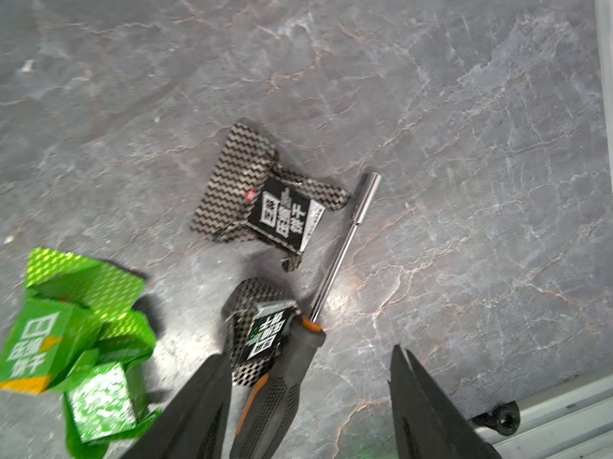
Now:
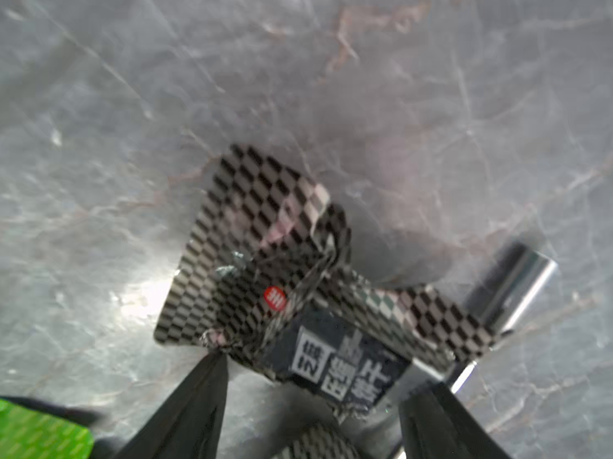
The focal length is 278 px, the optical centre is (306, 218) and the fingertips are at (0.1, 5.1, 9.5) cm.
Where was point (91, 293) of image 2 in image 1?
[158, 194]
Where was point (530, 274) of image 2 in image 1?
[371, 182]
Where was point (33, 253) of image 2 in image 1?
[135, 171]
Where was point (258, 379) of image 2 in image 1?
[239, 253]
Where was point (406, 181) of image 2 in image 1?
[306, 140]
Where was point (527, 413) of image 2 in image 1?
[404, 289]
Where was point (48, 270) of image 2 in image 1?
[140, 180]
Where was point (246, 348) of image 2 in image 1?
[235, 227]
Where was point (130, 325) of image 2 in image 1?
[175, 214]
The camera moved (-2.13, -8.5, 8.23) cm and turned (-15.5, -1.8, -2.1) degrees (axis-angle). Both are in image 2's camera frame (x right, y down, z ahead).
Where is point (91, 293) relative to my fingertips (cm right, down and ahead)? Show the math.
Same point in image 1: (158, 194)
Lens distortion: small
With the camera's turn undone = (158, 194) rotated by (15.5, 1.8, 2.1) degrees = (162, 110)
Parallax in y = 110 - 293 = -183 px
Pixels from centre = 110 - 218 = -108 px
Depth = (focal length × move down - pixels from centre × move ahead) / parallax = (278 × (-8.5) - (-108) × 8.23) / (-183) = (-2363 - (-888.84)) / (-183) = -1474.16 / (-183) = 8.1 cm
Right of the camera = (x - centre x) × depth / focal length = (91 - 306) × 8.1 / 278 = -6.3 cm
Down from the camera = (y - centre y) × depth / focal length = (293 - 218) × 8.1 / 278 = 2.2 cm
From the fingertips = (right, down, depth) - fingertips = (-6.3, 2.2, 8.1) - (0.1, 5.1, 9.5) = (-6.4, -2.9, -1.4) cm
Between the fingers? no
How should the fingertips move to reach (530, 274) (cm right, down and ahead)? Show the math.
Same point in image 1: (371, 182)
Lens distortion: small
With the camera's turn undone = (371, 182) rotated by (15.5, 1.8, 2.1) degrees = (388, 103)
Parallax in y = 103 - 274 = -171 px
Pixels from centre = 103 - 218 = -115 px
Depth = (focal length × move down - pixels from centre × move ahead) / parallax = (278 × (-8.5) - (-115) × 8.23) / (-171) = (-2363 - (-946.45)) / (-171) = -1416.55 / (-171) = 8.3 cm
Right of the camera = (x - centre x) × depth / focal length = (530 - 306) × 8.3 / 278 = 6.7 cm
Down from the camera = (y - centre y) × depth / focal length = (274 - 218) × 8.3 / 278 = 1.7 cm
From the fingertips = (right, down, depth) - fingertips = (6.7, 1.7, 8.3) - (0.1, 5.1, 9.5) = (6.6, -3.4, -1.2) cm
Between the fingers? no
